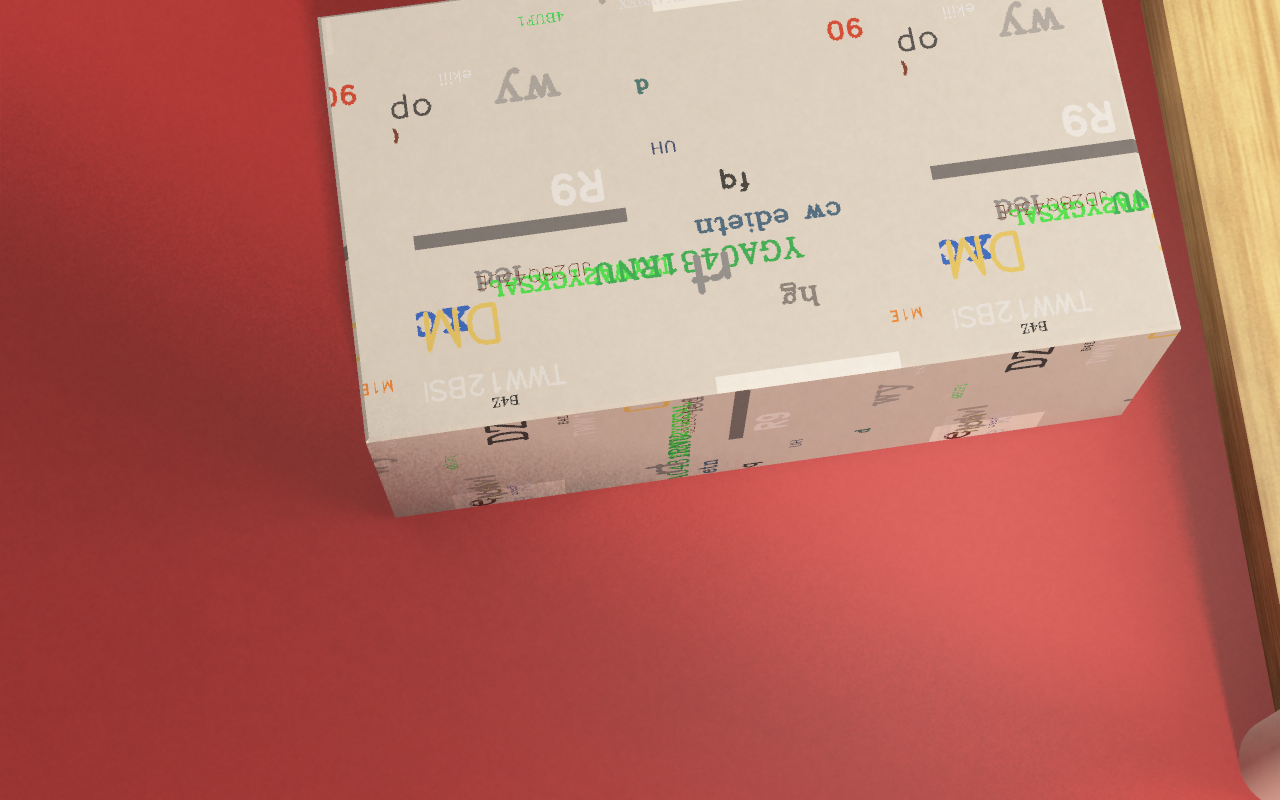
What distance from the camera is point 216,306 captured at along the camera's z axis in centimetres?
50.9

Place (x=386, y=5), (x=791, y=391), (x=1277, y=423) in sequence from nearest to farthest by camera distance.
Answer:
(x=791, y=391)
(x=1277, y=423)
(x=386, y=5)

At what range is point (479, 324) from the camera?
44.4 cm

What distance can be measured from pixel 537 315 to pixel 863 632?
0.107 meters

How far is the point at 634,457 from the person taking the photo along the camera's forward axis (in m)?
0.475

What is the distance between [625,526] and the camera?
1.615 ft

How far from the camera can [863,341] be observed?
44.3 cm

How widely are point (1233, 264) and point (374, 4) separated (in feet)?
0.710

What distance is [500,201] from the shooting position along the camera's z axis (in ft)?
1.486

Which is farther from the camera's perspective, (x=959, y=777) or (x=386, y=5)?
(x=386, y=5)

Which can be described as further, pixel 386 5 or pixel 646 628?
pixel 386 5

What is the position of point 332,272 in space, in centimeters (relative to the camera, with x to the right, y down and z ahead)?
(-7.3, -3.0, 51.2)

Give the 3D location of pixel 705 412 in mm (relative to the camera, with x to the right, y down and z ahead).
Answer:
(14, 3, 451)

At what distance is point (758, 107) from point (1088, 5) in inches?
3.00

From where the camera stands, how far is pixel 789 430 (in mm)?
473

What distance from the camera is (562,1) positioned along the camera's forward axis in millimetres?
468

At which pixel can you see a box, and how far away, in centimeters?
(730,234), 45.1 centimeters

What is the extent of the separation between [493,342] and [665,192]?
49 millimetres
